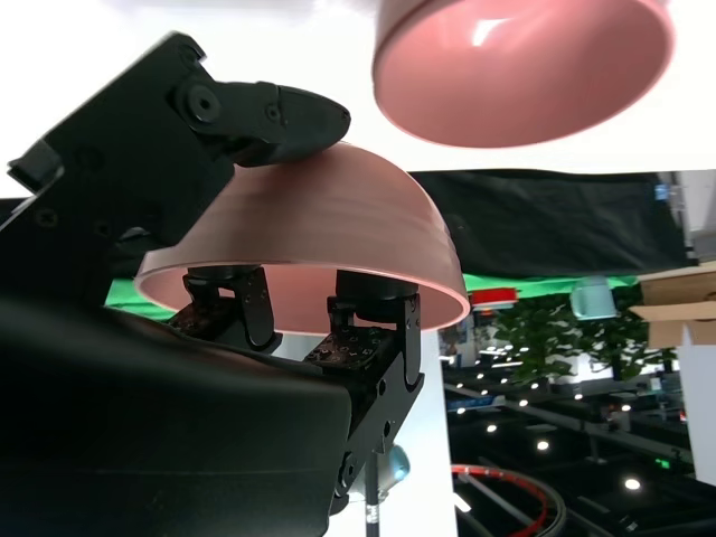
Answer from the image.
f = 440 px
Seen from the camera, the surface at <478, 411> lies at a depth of 5.564 m.
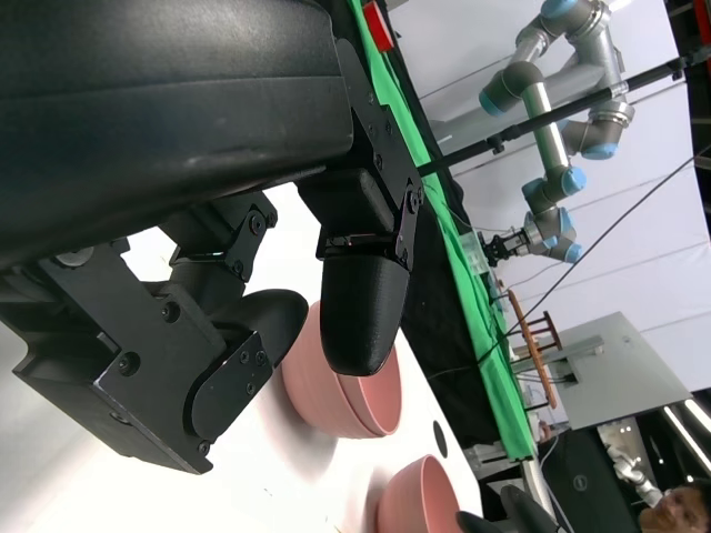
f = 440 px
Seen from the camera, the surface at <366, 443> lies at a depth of 0.444 m.
